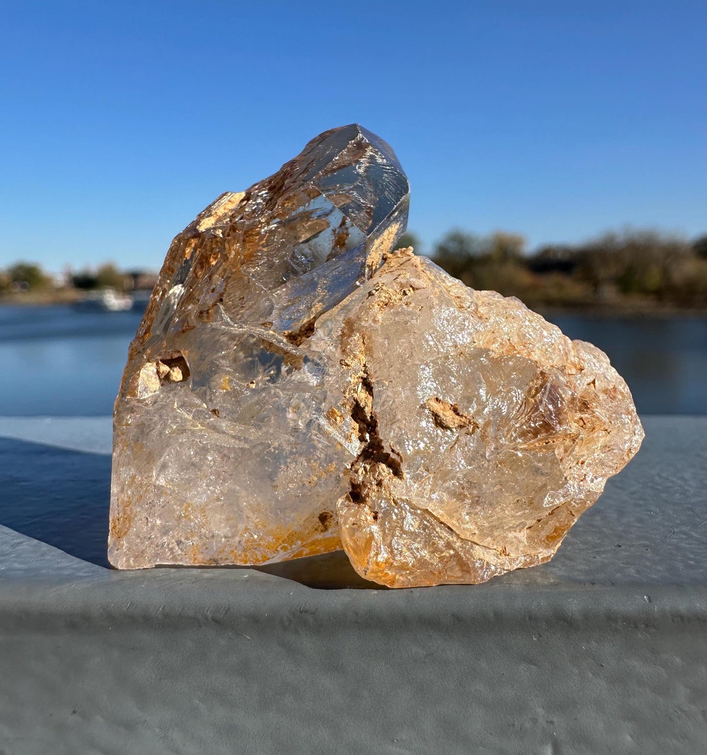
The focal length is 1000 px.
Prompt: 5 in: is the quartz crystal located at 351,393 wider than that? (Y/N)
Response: N

